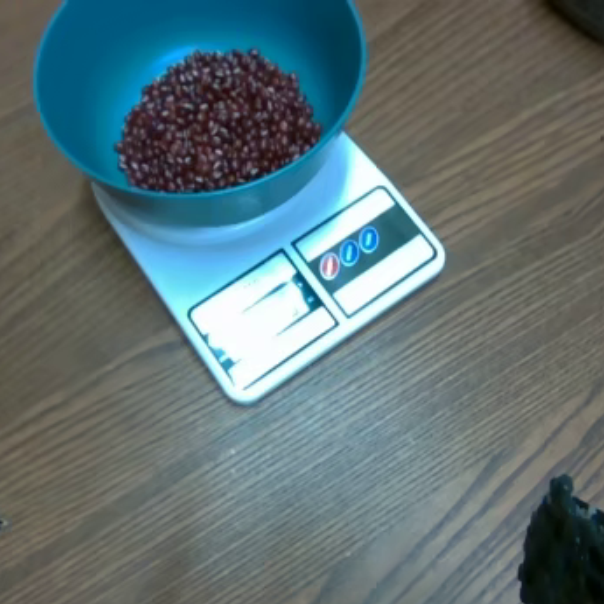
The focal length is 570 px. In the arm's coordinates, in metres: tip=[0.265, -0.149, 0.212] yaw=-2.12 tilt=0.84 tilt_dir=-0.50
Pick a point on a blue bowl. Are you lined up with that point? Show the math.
Blue bowl: pixel (114, 41)
Spot straight below the gripper: (287, 537)
Gap right in the picture ≈ -0.097 m
Gap up in the picture ≈ 0.267 m
Picture right, in the arm's axes = (cos(yaw), sin(yaw)) = (cos(-2.12), sin(-2.12)) = (-0.522, -0.853)
Picture up, in the arm's axes = (-sin(yaw), cos(yaw)) = (0.853, -0.522)
Move = gap right × picture right + gap up × picture up = -0.097 × (-0.522, -0.853) + 0.267 × (0.853, -0.522) = (0.278, -0.057) m
Target = tip + move = (0.265, -0.149) + (0.278, -0.057) = (0.543, -0.206) m
Distance to move = √(0.278² + (-0.057)²) = 0.284 m
Lined up (within 0.02 m)? 0.284 ≥ 0.02, so no
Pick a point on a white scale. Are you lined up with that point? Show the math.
White scale: pixel (273, 282)
Spot straight below the gripper: (287, 537)
Gap right in the picture ≈ -0.006 m
Gap up in the picture ≈ 0.136 m
Picture right, in the arm's axes = (cos(yaw), sin(yaw)) = (cos(-2.12), sin(-2.12)) = (-0.522, -0.853)
Picture up, in the arm's axes = (-sin(yaw), cos(yaw)) = (0.853, -0.522)
Move = gap right × picture right + gap up × picture up = -0.006 × (-0.522, -0.853) + 0.136 × (0.853, -0.522) = (0.119, -0.066) m
Target = tip + move = (0.265, -0.149) + (0.119, -0.066) = (0.384, -0.215) m
Distance to move = √(0.119² + (-0.066)²) = 0.136 m
Lined up (within 0.02 m)? 0.136 ≥ 0.02, so no
